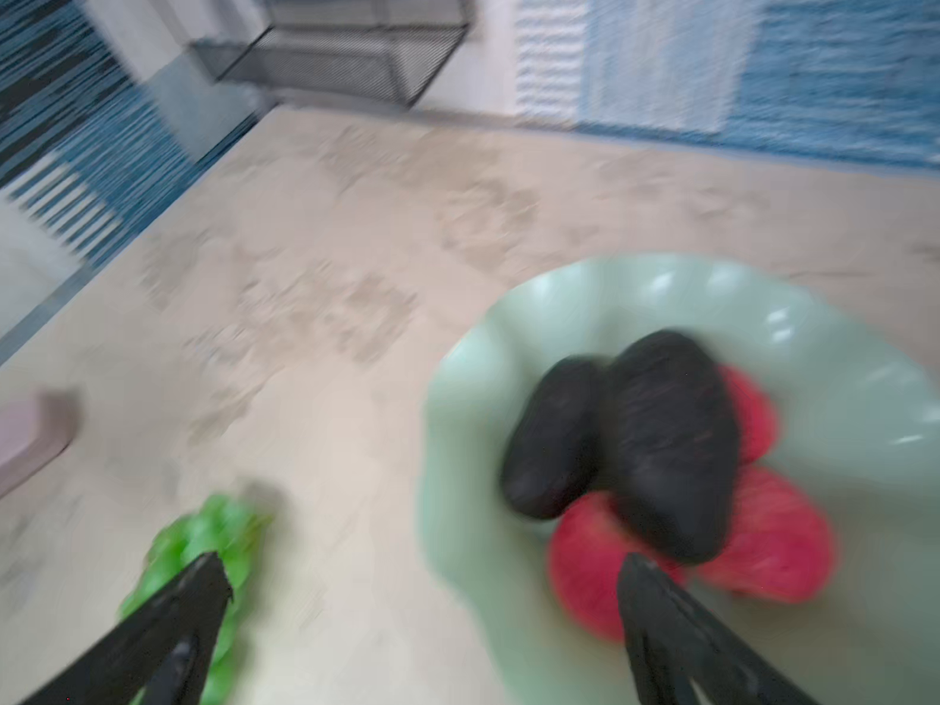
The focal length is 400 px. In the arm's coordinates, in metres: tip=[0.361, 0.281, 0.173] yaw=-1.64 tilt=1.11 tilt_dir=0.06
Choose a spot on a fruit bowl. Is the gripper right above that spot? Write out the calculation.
Fruit bowl: at (889, 645)
Going straight down, the gripper lands at: (474, 616)
Gap right in the picture ≈ 0.158 m
Gap up in the picture ≈ -0.011 m
Picture right, in the arm's axes = (cos(yaw), sin(yaw)) = (cos(-1.64), sin(-1.64)) = (-0.069, -0.998)
Picture up, in the arm's axes = (-sin(yaw), cos(yaw)) = (0.998, -0.069)
Move = gap right × picture right + gap up × picture up = 0.158 × (-0.069, -0.998) + (-0.011) × (0.998, -0.069) = (-0.022, -0.157) m
Target = tip + move = (0.361, 0.281) + (-0.022, -0.157) = (0.339, 0.124) m
Distance to move = √((-0.022)² + (-0.157)²) = 0.159 m
Lined up (within 0.02 m)? 0.159 ≥ 0.02, so no
